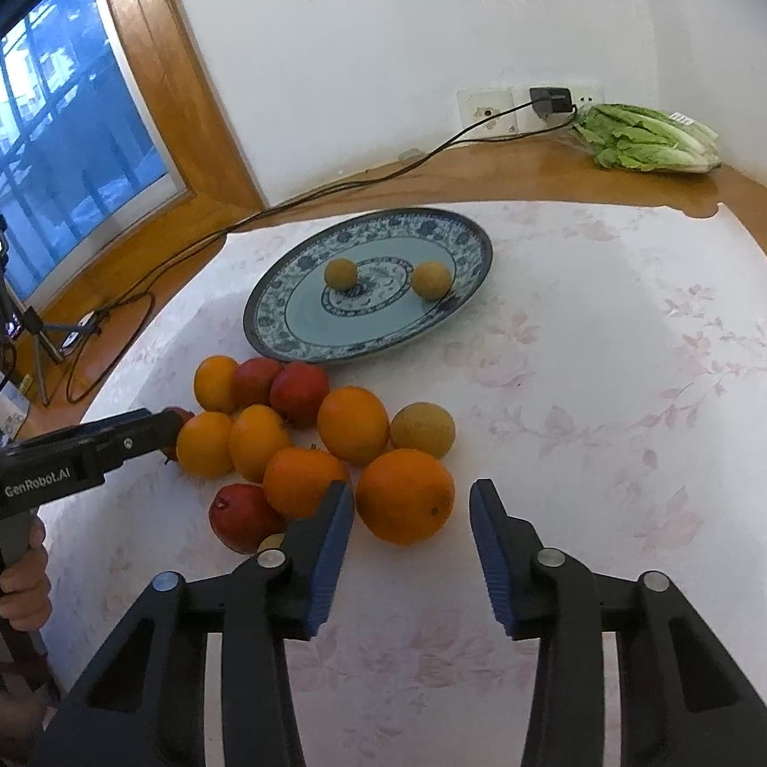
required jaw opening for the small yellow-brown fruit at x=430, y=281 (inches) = 0.9
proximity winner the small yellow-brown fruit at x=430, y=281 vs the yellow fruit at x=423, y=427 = yellow fruit
